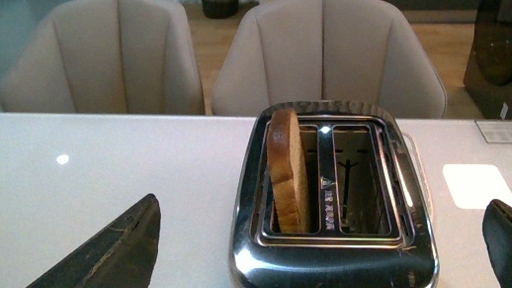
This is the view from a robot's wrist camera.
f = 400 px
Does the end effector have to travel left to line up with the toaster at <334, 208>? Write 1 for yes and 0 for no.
0
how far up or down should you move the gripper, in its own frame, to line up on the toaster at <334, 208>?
Down 14.5 centimeters.
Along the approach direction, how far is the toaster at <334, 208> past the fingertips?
15.9 centimeters.
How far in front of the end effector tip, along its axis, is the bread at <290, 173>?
17.3 centimeters.
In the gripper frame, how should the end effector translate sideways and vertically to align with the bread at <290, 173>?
Left 0.8 centimeters, then down 12.1 centimeters.
